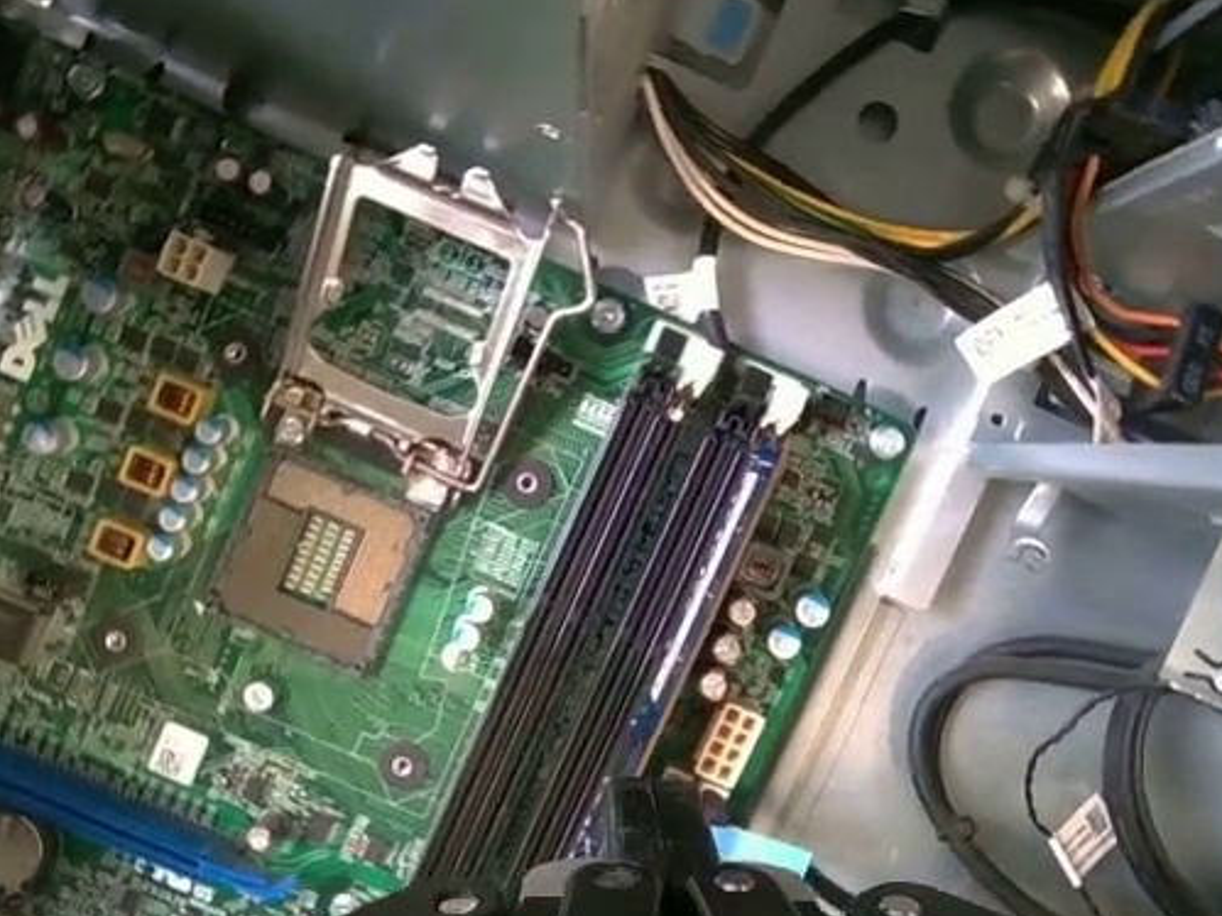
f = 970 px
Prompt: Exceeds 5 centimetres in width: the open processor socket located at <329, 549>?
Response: No

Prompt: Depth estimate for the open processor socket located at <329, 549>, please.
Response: 22.9 centimetres or so.

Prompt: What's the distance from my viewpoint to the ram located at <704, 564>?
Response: Somewhere near 21.7 centimetres.

